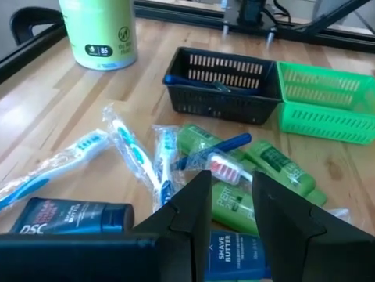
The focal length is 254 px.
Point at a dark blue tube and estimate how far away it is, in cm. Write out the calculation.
Position in the image: (76, 218)
Edges: (19, 215), (133, 215)
Apparent size = 133 - 19 = 114 px
Physical size: about 10.1 cm
Depth = focal length * physical size / apparent size = 254 * 10.1 / 114 = 22.5 cm
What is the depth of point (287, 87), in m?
0.405
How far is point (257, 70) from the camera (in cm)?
40.0
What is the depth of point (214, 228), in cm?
24.0
